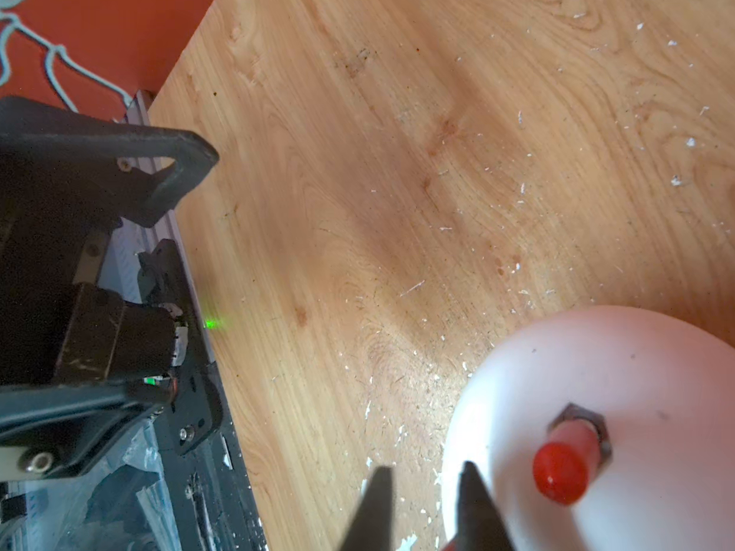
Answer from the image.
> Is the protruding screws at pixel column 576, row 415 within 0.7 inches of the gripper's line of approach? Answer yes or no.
no
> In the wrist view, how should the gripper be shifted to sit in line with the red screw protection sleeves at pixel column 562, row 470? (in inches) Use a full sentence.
Depth aside, aligning with the red screw protection sleeves at pixel column 562, row 470 needs a move of 1.0 inches to the right and 0.7 inches up.
